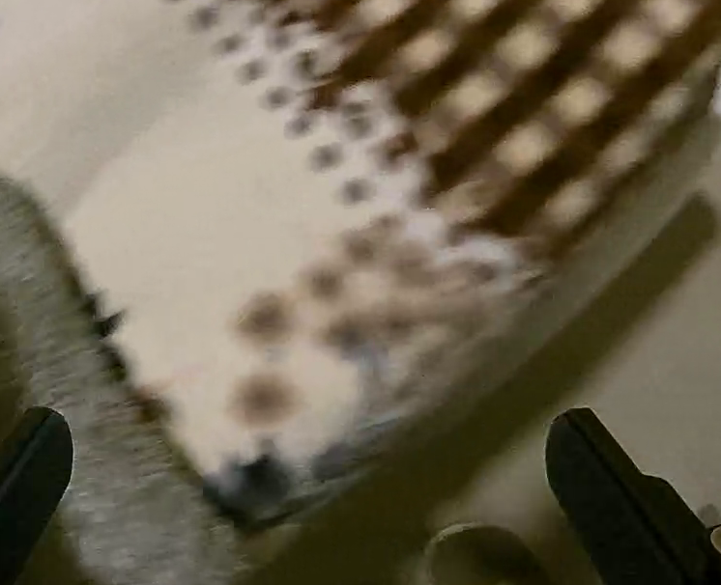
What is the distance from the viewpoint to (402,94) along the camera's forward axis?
190mm

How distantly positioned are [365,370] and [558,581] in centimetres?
57.8

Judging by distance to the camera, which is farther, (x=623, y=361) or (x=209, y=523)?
(x=623, y=361)

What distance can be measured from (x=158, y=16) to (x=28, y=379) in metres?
0.166

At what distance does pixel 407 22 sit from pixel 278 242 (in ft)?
0.288

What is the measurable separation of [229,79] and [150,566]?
0.659 feet

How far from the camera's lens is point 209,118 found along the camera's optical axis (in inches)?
8.12

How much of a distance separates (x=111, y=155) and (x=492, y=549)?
591mm

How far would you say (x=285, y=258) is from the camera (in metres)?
0.198

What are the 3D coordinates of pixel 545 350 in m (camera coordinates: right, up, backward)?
(0.204, -0.066, -0.634)

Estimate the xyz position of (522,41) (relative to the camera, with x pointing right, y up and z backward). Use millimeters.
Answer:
(54, 80, -176)

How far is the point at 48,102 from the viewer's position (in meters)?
0.222

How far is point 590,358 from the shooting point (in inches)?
24.40

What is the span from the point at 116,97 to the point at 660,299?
1.911 ft

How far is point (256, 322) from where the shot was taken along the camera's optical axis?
204 millimetres

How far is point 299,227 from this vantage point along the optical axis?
197 millimetres

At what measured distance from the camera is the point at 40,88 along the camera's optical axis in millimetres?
224

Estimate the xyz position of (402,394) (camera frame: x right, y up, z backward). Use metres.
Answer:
(0.014, -0.034, -0.196)

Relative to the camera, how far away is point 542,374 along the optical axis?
63.4 cm

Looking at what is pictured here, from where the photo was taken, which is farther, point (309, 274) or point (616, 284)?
point (616, 284)

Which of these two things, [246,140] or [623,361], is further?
[623,361]
